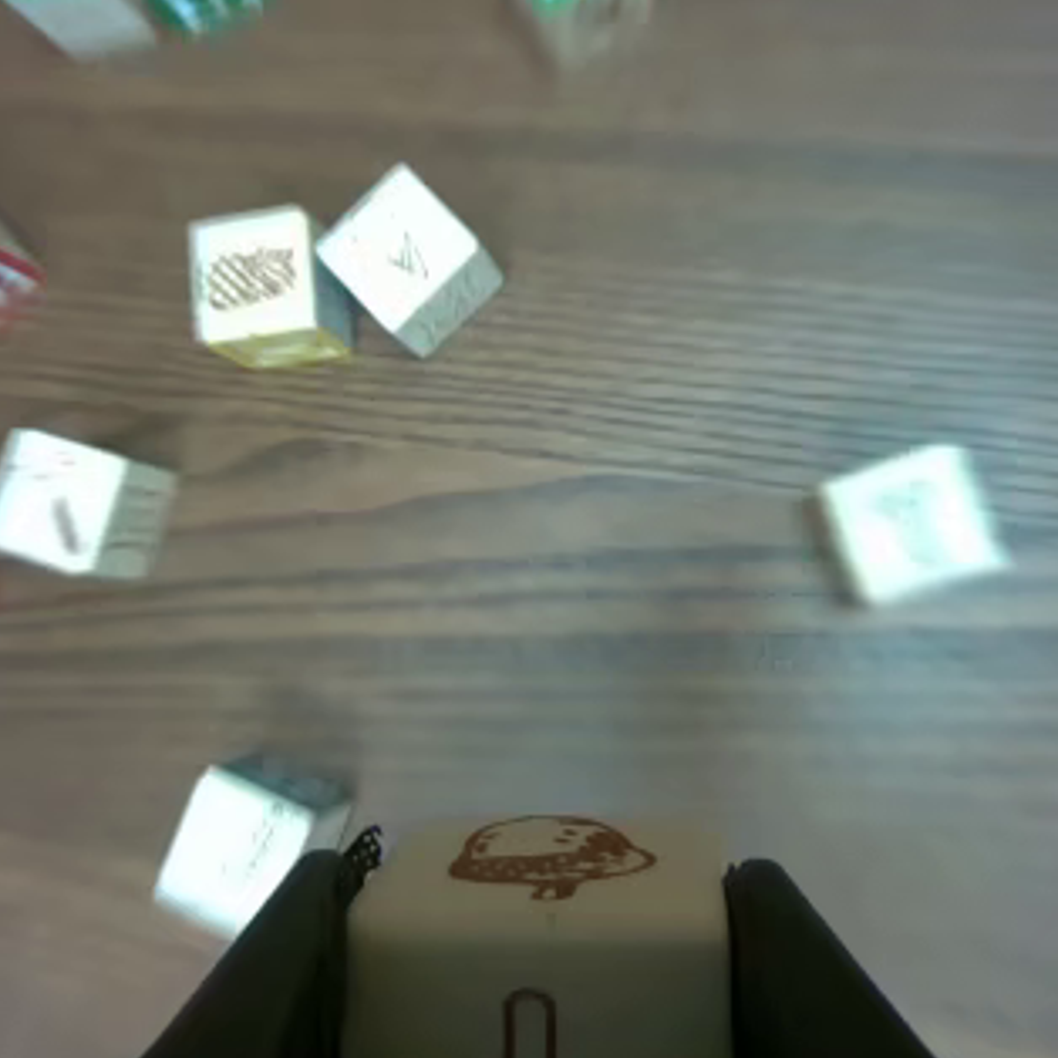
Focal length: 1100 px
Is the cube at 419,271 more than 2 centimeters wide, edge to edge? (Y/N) Y
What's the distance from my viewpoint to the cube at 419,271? 26.3 centimeters
